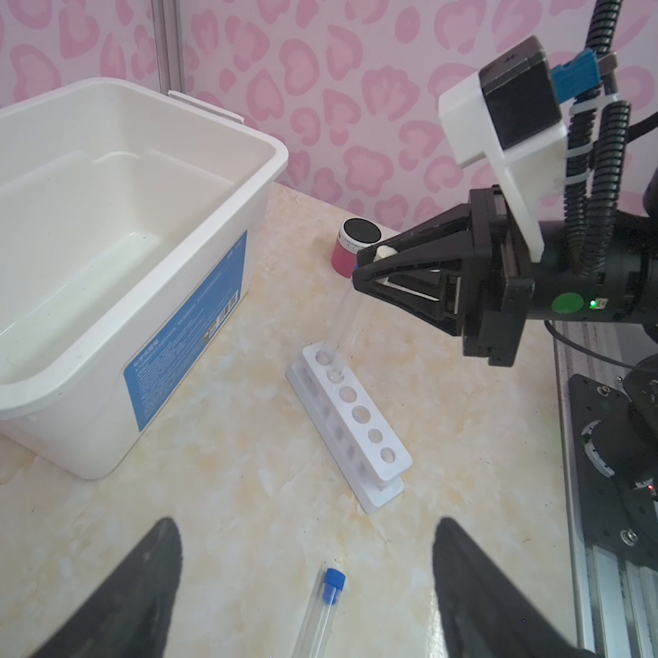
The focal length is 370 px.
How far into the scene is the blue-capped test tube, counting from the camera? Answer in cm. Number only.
28.7
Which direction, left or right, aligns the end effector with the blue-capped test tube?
right
